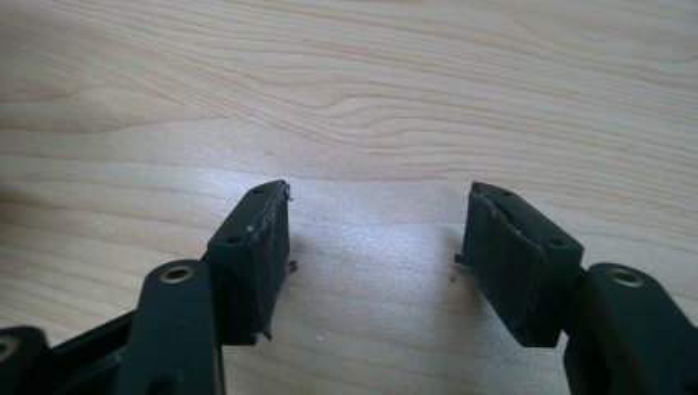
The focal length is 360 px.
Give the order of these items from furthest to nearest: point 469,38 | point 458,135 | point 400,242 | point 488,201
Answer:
point 469,38 > point 458,135 > point 400,242 > point 488,201

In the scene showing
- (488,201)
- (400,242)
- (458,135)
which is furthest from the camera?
(458,135)

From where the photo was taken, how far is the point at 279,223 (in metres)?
0.084

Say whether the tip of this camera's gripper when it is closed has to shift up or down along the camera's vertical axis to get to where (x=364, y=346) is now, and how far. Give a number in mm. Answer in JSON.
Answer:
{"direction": "down", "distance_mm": 33}

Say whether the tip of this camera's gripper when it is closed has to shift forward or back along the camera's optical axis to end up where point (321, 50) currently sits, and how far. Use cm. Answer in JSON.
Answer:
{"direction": "forward", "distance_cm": 3.9}

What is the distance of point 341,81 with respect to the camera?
0.143 meters

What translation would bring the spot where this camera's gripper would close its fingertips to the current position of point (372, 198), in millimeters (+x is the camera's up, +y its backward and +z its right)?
(6, -5, -1)

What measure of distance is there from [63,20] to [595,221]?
0.231 meters

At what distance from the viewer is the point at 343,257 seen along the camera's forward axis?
4.21 inches

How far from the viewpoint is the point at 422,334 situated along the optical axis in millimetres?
96

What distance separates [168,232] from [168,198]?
0.013m

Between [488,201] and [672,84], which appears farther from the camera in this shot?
[672,84]

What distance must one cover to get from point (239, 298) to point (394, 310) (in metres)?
0.048

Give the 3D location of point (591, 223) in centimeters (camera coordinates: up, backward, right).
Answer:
(-0.8, -11.3, 7.8)

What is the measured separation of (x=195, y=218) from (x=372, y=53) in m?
0.097

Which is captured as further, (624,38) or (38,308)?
(624,38)

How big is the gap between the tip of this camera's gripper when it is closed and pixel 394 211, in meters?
0.007

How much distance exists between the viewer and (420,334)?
0.317 ft

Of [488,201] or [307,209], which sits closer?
[488,201]

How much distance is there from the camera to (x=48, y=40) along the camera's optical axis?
154 millimetres

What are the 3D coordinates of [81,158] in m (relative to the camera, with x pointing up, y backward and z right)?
(0.013, -0.124, -0.093)

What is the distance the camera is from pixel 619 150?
5.01 inches

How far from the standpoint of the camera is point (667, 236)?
0.365 ft

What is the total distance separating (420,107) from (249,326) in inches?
3.96

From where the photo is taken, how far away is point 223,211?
114 millimetres

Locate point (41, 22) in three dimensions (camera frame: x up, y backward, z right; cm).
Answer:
(7.9, -16.0, -13.8)

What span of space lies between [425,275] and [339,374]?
0.118ft
